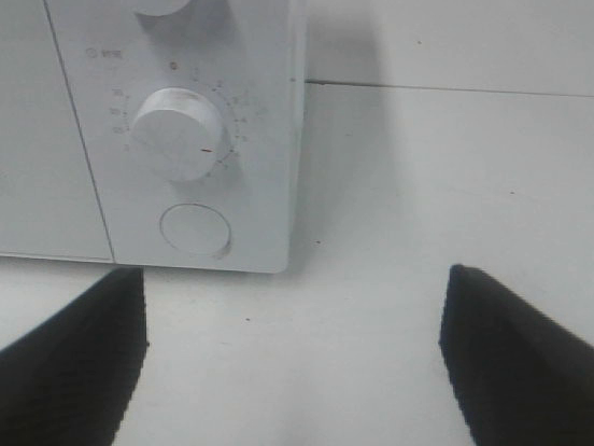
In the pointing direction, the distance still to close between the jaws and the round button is 14.2 cm.
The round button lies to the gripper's left.
